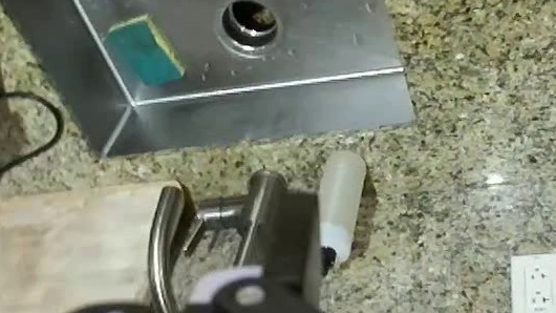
Quick one: pixel (26, 167) or pixel (472, 87), which is farther out from the camera?
=> pixel (26, 167)
Tell me the distance from the viewpoint to pixel (197, 5).
=> about 117.5 centimetres
Need the farther of pixel (539, 208) and pixel (4, 129) from the camera.
=> pixel (4, 129)
Find the distance between pixel (377, 290) and the camera.
=> about 108.2 centimetres
